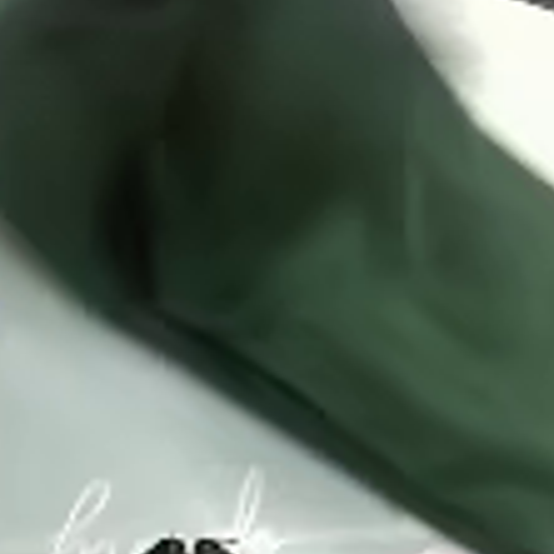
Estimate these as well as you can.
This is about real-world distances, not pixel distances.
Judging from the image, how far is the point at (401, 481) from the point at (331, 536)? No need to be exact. Around 4 cm.
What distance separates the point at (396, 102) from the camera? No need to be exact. Around 51 cm.
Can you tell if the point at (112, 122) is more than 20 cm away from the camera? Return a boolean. True
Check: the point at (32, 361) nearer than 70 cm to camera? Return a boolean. True
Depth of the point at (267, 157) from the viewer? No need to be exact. Around 46 cm.
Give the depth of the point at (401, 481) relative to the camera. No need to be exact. Around 47 cm.
